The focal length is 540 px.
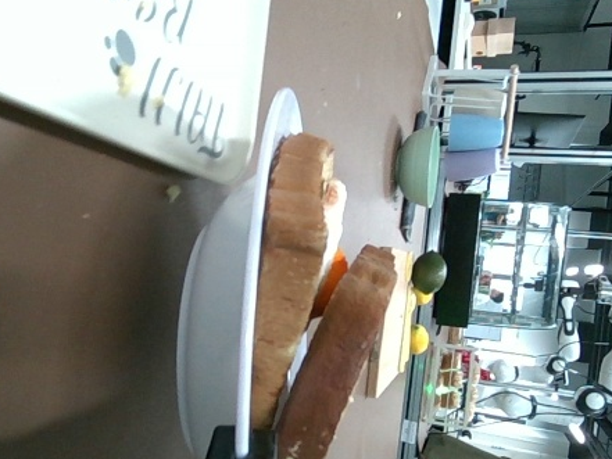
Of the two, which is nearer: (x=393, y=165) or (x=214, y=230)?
(x=214, y=230)

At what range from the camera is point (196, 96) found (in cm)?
26.9

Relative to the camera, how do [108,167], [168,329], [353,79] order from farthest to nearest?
1. [353,79]
2. [168,329]
3. [108,167]

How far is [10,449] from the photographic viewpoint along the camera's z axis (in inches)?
6.64

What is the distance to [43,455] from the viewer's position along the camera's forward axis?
18.3 cm

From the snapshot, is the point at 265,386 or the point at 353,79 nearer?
the point at 265,386

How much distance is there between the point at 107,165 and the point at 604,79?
4.254 ft

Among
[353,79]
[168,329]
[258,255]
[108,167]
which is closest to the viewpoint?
[258,255]

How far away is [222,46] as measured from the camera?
0.29 meters

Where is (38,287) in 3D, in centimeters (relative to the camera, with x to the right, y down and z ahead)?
(-9.2, 2.0, 17.9)

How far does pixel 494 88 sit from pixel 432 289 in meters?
0.44

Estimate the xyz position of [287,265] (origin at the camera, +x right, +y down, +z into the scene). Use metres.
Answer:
(-0.006, 0.011, 0.159)

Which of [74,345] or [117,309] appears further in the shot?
[117,309]

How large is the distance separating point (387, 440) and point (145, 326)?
3.242 ft

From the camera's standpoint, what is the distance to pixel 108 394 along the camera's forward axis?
218mm

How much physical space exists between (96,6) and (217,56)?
9.4 centimetres

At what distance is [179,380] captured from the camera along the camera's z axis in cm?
18.2

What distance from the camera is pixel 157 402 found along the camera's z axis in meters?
0.26

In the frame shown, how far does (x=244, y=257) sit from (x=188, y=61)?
129 millimetres

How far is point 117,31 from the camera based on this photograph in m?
0.21

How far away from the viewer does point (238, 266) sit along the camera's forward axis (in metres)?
0.17

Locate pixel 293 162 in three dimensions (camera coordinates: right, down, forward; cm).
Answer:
(-0.4, -2.1, 17.8)

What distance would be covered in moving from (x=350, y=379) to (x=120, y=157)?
128 millimetres
